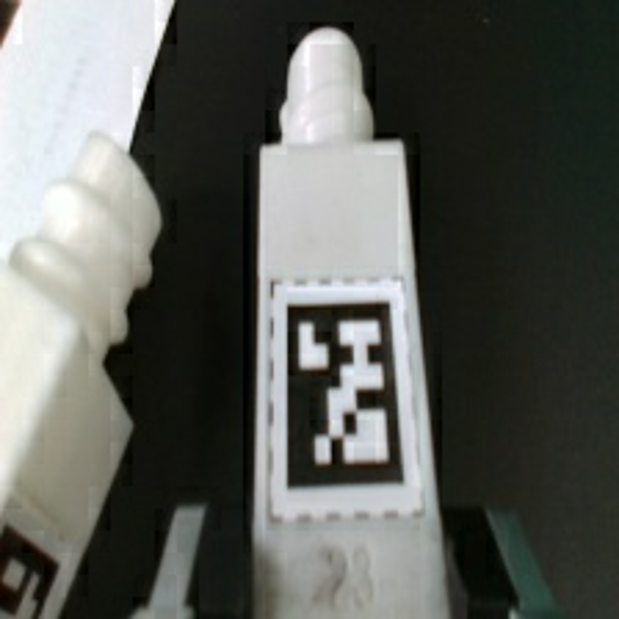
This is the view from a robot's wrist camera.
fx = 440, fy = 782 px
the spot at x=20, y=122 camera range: 13 cm.
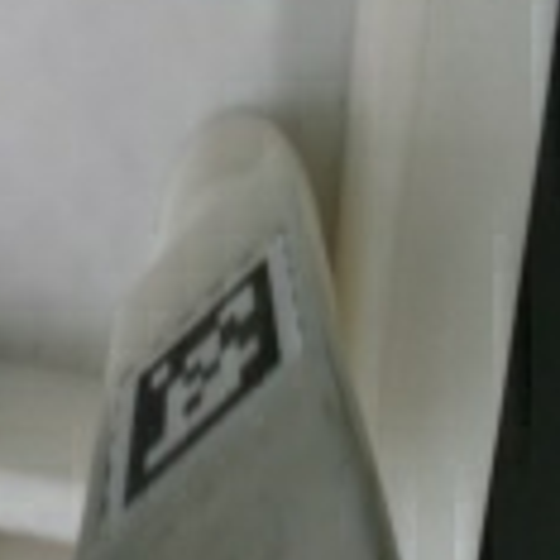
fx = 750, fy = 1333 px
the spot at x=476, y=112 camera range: 12 cm.
